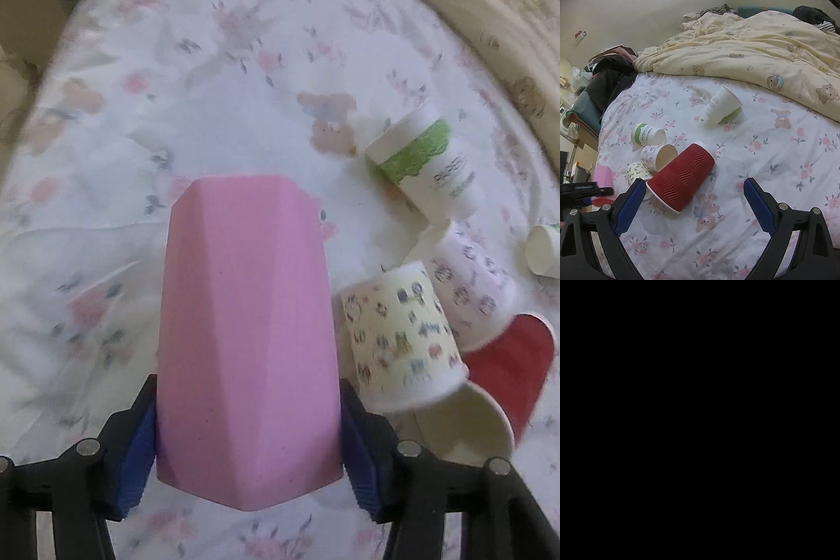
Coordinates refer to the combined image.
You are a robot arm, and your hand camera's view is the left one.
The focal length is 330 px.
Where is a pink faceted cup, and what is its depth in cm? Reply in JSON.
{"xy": [249, 343], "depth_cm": 8.6}
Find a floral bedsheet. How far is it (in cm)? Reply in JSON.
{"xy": [117, 134], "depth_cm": 17.6}
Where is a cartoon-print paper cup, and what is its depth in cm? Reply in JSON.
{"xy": [400, 343], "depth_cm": 15.2}
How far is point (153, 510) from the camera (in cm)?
15.8
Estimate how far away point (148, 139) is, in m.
0.184
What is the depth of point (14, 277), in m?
0.151
